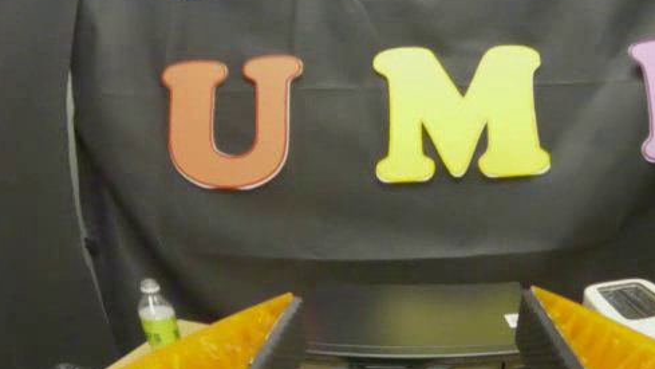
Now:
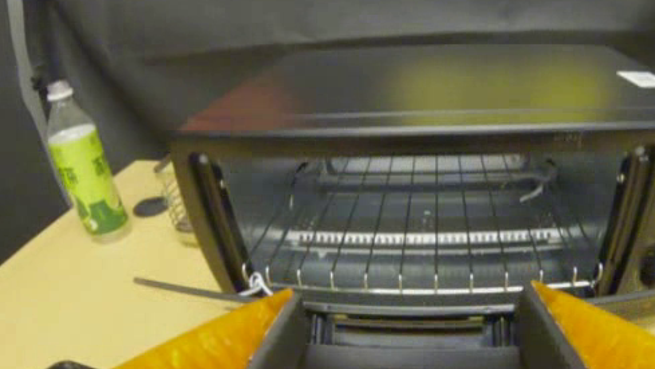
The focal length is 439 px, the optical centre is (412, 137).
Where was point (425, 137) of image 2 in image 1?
[391, 358]
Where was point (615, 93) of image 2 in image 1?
[495, 336]
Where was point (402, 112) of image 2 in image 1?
[378, 345]
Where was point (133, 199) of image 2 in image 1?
hidden
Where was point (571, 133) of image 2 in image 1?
[459, 364]
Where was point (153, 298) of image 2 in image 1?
out of view
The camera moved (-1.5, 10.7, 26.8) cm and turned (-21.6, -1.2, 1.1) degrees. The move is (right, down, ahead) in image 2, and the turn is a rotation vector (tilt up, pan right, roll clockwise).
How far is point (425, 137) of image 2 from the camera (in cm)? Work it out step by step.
In image 1: (391, 358)
Lens distortion: too large to triangulate
Depth by eye ~ 20.9 cm
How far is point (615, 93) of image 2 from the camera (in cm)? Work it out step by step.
In image 1: (495, 336)
Lens distortion: too large to triangulate
Depth by eye ~ 24.9 cm
